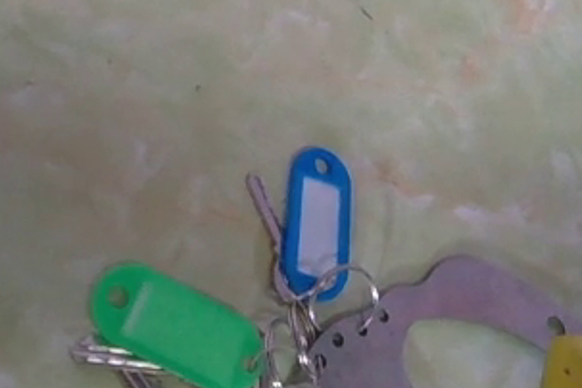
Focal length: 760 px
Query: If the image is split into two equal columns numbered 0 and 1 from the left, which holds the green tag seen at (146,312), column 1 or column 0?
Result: Column 0
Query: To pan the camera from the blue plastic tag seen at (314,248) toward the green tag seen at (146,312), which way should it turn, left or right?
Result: Left
